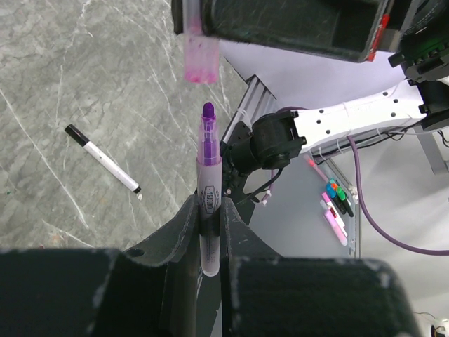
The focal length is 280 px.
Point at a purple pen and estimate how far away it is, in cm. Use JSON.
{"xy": [208, 158], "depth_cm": 11.2}
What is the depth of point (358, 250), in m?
0.80
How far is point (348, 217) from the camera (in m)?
0.82
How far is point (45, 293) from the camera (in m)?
0.03
